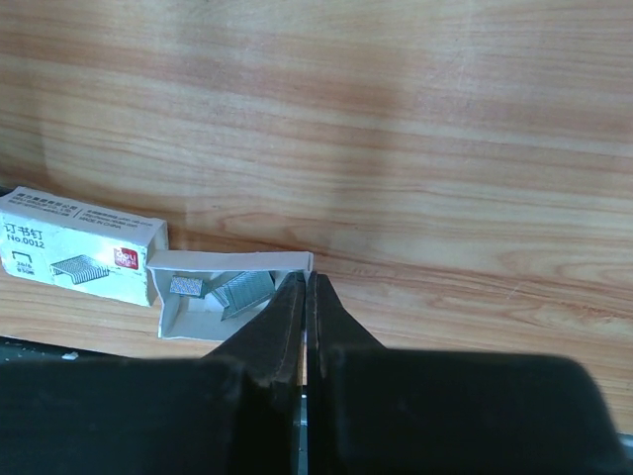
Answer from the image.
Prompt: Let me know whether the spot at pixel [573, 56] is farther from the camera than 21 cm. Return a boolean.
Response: False

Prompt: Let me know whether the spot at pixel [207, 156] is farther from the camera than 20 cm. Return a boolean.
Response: False

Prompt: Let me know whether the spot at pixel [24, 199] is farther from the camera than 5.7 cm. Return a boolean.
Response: True

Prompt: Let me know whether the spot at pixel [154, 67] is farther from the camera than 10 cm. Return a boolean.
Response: True

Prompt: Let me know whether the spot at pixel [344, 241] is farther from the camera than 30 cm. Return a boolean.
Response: False

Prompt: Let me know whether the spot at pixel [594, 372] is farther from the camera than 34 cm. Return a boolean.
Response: False

